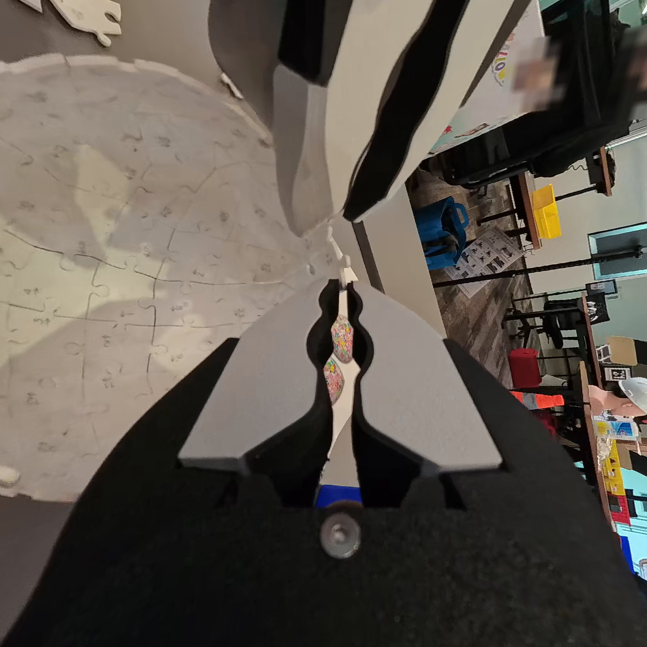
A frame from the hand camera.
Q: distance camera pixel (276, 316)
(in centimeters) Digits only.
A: 10.4
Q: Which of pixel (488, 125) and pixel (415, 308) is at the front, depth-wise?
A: pixel (488, 125)
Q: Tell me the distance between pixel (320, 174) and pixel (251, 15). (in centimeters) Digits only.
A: 4.3
